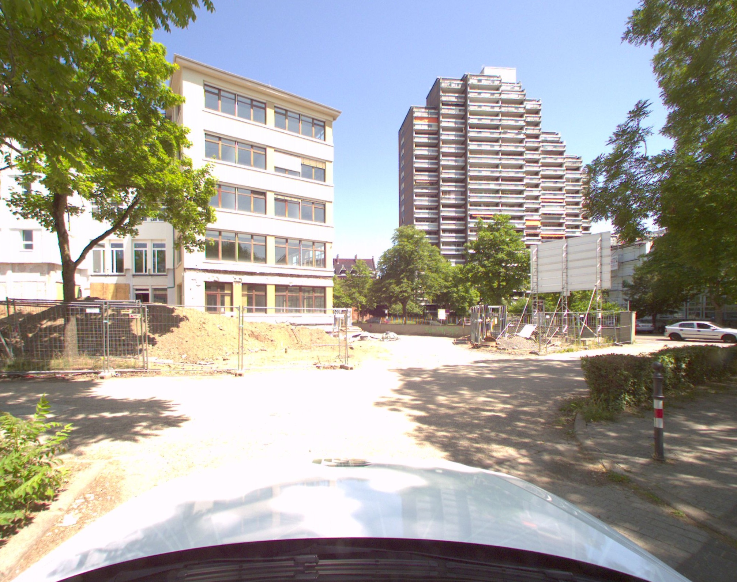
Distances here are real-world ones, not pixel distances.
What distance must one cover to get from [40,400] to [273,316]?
92.4 ft

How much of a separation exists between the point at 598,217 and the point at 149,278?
33.7 meters

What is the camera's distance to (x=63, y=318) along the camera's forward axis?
957 cm

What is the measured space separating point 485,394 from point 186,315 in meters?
13.2

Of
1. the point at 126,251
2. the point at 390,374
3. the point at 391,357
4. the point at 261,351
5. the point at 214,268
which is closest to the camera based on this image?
the point at 390,374

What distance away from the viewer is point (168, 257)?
102ft

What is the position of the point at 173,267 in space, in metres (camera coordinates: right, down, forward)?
(-17.79, -2.07, 30.90)

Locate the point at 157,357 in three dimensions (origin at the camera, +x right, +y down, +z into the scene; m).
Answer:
(-7.82, 2.40, 12.25)

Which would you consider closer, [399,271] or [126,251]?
[126,251]

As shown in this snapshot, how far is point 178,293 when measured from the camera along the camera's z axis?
30.1m

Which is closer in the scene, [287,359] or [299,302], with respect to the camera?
[287,359]

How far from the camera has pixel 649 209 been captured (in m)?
7.19

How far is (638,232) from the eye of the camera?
7.69m

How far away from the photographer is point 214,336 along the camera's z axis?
1514 centimetres

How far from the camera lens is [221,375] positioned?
32.1ft

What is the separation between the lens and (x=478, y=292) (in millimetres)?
60700

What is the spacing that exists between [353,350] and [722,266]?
14179 millimetres

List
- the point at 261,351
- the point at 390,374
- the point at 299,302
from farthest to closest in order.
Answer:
the point at 299,302
the point at 261,351
the point at 390,374

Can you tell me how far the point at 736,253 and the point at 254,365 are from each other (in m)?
13.9

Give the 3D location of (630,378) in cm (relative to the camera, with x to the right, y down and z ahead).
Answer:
(425, 144, 614)

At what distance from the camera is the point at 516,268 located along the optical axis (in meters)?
32.3

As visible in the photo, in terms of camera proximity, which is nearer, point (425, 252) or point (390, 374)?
point (390, 374)

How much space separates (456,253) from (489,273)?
1827 inches
